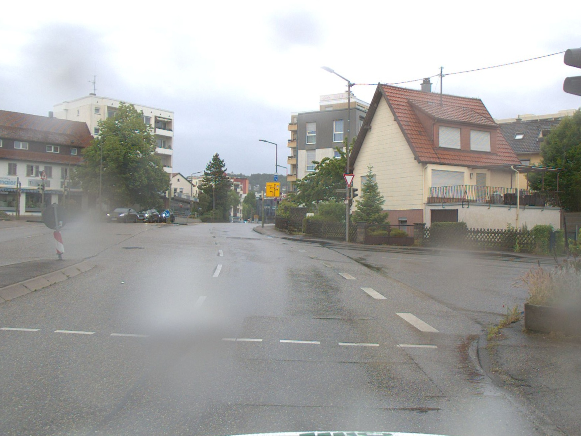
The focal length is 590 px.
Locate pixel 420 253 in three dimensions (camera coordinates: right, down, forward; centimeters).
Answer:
(522, 136, 2340)

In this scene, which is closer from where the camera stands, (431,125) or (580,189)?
(431,125)

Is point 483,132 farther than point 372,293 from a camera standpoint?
Yes

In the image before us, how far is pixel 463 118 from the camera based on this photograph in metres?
34.6

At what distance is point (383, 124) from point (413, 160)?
3754 mm

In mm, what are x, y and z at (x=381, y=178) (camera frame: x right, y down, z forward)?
(5658, -2323, 36012)

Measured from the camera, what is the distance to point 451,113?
3540cm

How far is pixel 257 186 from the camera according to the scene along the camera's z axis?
62206mm

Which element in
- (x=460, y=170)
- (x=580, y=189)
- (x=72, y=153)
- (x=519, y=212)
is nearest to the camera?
(x=519, y=212)

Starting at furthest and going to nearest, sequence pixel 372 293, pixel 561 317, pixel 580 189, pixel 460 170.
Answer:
pixel 580 189 → pixel 460 170 → pixel 372 293 → pixel 561 317

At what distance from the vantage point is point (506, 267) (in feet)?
56.6

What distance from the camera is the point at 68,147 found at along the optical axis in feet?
257

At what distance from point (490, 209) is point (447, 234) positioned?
369 cm

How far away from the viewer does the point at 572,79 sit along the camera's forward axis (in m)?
5.72

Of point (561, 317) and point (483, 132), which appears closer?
point (561, 317)

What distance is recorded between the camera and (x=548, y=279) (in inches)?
306

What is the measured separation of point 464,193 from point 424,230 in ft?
21.1

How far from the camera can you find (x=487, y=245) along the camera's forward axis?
88.9 ft

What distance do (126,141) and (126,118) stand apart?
2.64 m

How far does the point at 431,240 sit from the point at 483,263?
10648 millimetres

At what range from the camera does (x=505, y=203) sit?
30812 mm

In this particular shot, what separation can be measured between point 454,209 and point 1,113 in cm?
6543

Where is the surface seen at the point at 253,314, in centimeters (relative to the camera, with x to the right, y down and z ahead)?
(-55, 138, 888)
